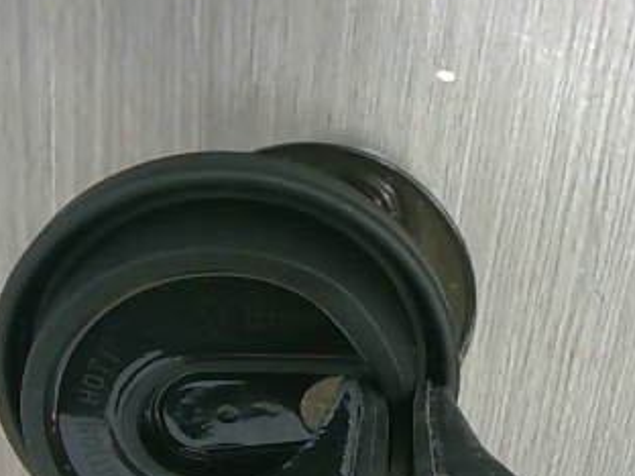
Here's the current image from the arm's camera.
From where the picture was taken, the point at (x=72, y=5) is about 11.9 in away.
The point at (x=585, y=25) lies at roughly 11.1 in from the camera.
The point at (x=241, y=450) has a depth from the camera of 5.9 in.
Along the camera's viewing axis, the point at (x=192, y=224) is 5.4 in out.
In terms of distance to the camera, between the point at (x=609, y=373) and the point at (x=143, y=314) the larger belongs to the point at (x=609, y=373).
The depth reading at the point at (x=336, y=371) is 5.5 in.
